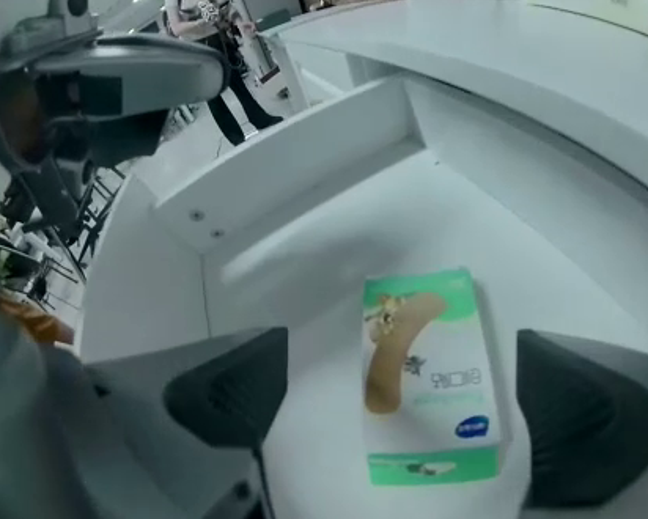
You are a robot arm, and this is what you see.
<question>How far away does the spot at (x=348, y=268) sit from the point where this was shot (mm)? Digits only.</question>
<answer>197</answer>
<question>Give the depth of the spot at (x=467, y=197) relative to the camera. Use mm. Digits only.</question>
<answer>180</answer>
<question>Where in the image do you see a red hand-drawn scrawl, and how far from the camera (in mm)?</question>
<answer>No red hand-drawn scrawl in this image</answer>
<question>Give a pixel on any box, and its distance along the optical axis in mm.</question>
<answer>(x=427, y=373), 119 millimeters</answer>
